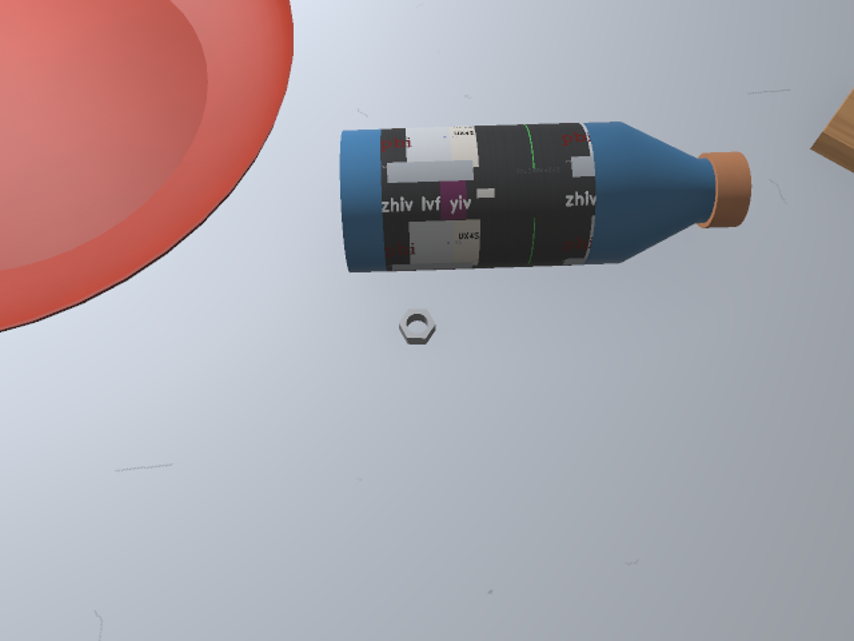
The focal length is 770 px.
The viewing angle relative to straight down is 25 deg.
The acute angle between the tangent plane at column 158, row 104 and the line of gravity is 90 deg.
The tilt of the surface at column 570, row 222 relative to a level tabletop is 55 deg.
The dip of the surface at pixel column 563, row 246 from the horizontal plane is 78 deg.
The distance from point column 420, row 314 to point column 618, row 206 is 8.7 cm.
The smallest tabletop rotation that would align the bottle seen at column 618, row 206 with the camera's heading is 88 deg.
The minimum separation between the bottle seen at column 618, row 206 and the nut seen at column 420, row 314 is 1.5 cm.
